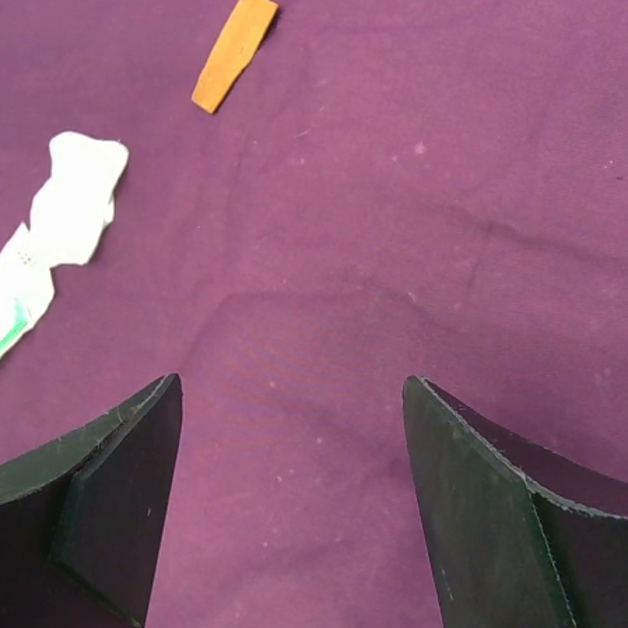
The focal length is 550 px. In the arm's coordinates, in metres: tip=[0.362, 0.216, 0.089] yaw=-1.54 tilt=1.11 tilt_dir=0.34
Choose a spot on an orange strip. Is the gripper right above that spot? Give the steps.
Orange strip: at (246, 27)
Spot straight below the gripper: (392, 393)
Offset right in the picture ≈ -0.062 m
Offset up in the picture ≈ 0.171 m
Picture right, in the arm's axes = (cos(yaw), sin(yaw)) = (cos(-1.54), sin(-1.54)) = (0.031, -1.000)
Picture up, in the arm's axes = (-sin(yaw), cos(yaw)) = (1.000, 0.031)
Move = offset right × picture right + offset up × picture up = -0.062 × (0.031, -1.000) + 0.171 × (1.000, 0.031) = (0.169, 0.067) m
Target = tip + move = (0.362, 0.216) + (0.169, 0.067) = (0.531, 0.283) m
Distance to move = √(0.169² + 0.067²) = 0.182 m
Lined up (within 0.02 m)? 0.182 ≥ 0.02, so no
